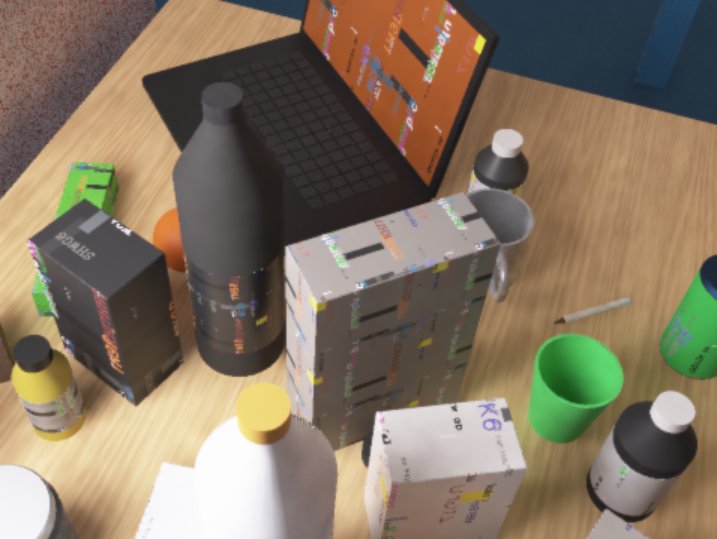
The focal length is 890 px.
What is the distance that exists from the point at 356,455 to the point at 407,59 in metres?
0.446

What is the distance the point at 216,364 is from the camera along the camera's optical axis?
84.4 centimetres

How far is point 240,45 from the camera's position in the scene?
3.870 ft

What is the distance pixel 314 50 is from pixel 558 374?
56.1 cm

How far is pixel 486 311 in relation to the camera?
92.2 cm

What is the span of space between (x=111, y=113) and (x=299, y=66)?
0.244m

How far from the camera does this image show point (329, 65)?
3.734 feet

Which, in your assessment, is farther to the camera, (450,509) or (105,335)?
(105,335)

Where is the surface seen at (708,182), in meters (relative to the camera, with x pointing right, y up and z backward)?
(0.414, 0.103, -1.063)

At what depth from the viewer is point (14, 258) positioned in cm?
92.9

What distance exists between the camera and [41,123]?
3.613ft

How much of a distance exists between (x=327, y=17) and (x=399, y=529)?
2.212 ft

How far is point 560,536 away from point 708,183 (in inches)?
19.73

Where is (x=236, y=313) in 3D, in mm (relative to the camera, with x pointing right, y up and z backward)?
(-107, -38, -773)

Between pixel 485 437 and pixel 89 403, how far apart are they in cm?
38.6

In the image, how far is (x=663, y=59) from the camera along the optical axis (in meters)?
2.105

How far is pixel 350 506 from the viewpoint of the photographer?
777 mm

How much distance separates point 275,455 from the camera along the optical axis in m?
0.492

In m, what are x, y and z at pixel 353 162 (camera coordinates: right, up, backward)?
(-0.006, 0.124, -1.032)
